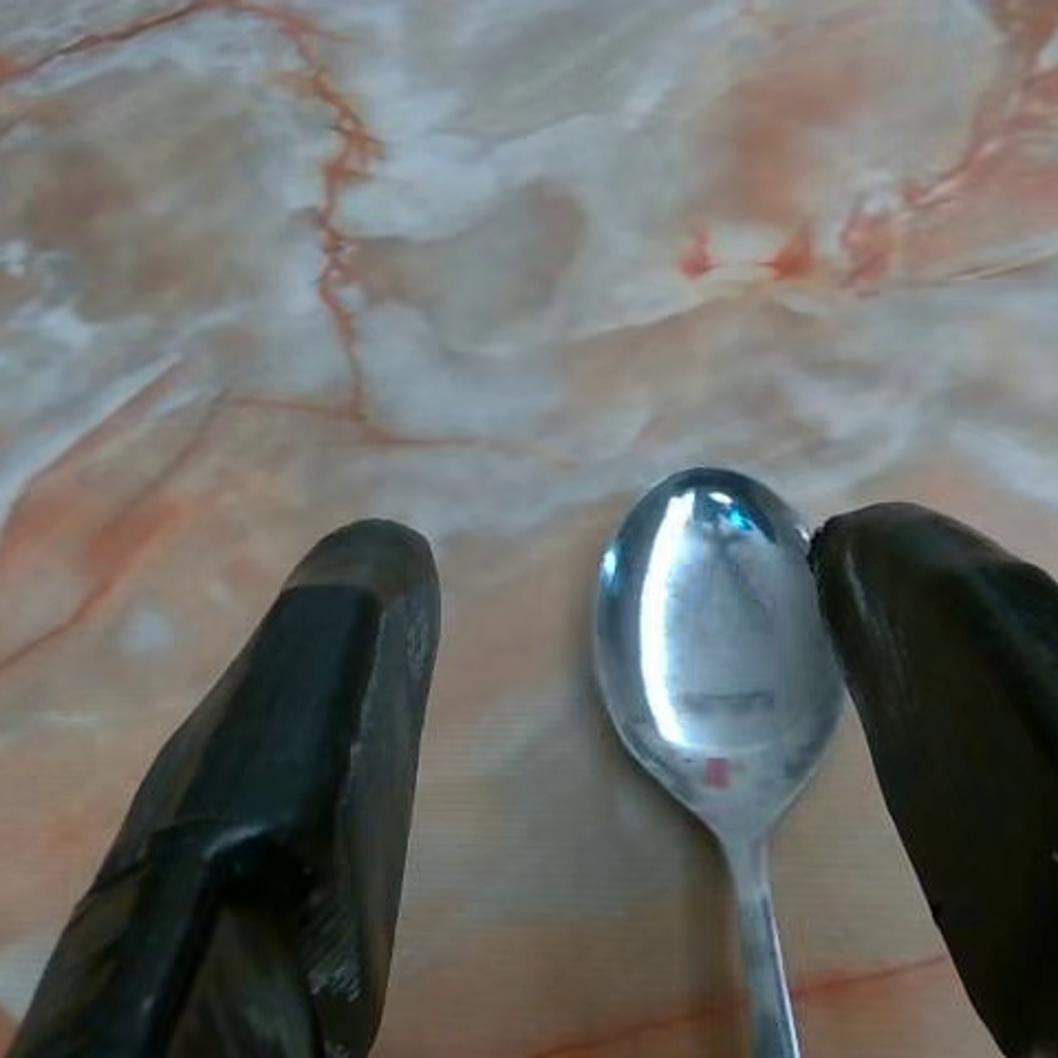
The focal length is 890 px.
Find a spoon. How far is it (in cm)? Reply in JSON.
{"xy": [715, 666], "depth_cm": 13.8}
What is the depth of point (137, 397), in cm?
23.4
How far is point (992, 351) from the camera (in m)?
0.178
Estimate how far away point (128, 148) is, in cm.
31.5
